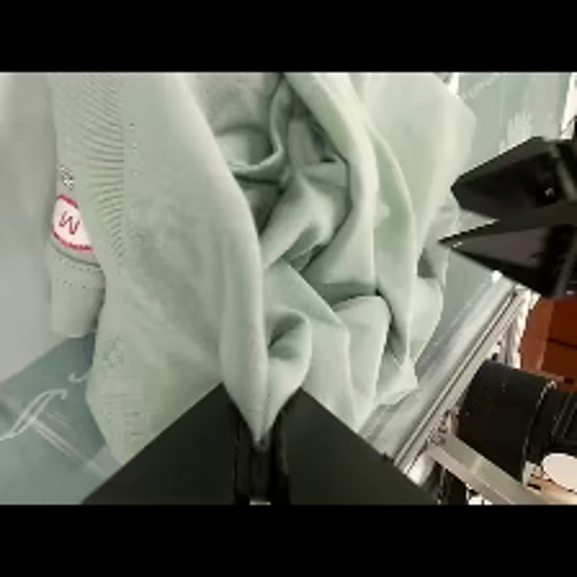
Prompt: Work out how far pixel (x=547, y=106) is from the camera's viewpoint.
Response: Estimated at 27.1 in.

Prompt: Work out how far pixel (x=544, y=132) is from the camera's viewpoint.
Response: Estimated at 27.9 in.

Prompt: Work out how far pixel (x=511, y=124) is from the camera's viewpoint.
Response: Estimated at 23.6 in.

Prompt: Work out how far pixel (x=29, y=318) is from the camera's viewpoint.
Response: Estimated at 8.5 in.

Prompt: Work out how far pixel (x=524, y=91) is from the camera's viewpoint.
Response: Estimated at 23.8 in.

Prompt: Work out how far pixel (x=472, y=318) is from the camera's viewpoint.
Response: Estimated at 26.4 in.

